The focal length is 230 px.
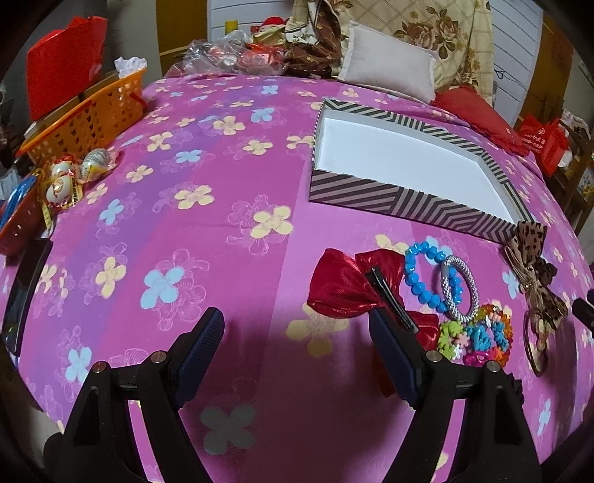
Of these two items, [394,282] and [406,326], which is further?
[394,282]

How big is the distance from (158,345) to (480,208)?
0.385 m

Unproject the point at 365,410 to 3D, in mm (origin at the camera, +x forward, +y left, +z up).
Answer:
(112, -43, -100)

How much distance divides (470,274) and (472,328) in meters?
0.057

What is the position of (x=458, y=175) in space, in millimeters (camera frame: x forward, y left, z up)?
(277, -251, 116)

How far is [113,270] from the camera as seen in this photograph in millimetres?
155

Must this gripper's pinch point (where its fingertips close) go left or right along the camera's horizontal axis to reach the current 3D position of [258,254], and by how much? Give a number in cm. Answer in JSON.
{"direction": "left", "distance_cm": 3.0}

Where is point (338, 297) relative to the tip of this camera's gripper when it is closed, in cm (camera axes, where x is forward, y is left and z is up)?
(1.5, -2.7, 0.4)

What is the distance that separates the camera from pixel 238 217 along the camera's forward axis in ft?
0.644

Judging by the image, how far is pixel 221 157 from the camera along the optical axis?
254 mm

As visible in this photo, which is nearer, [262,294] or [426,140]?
[262,294]

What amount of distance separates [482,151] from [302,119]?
0.353 metres

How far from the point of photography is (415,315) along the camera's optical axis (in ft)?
0.472

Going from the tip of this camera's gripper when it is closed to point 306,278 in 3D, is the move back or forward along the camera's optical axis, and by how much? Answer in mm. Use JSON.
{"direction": "forward", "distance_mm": 35}

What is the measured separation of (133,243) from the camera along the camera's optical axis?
0.568 feet

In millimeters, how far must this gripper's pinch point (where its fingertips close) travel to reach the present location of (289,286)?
32

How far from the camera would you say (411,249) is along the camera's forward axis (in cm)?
17.7

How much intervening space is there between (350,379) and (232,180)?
213mm

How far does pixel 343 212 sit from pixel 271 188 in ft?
0.249

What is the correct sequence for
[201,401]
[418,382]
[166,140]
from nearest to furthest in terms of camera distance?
[418,382]
[201,401]
[166,140]

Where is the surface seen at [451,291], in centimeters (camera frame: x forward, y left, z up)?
(16.1, -13.2, -3.5)

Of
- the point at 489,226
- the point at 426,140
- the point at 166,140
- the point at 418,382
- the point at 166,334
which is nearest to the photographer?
the point at 418,382

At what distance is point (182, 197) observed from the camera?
0.689 ft

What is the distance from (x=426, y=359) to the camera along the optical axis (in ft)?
0.221

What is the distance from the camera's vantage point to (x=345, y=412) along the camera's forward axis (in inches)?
4.38

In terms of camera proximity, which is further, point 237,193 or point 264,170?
point 264,170

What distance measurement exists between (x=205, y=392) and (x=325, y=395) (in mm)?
74
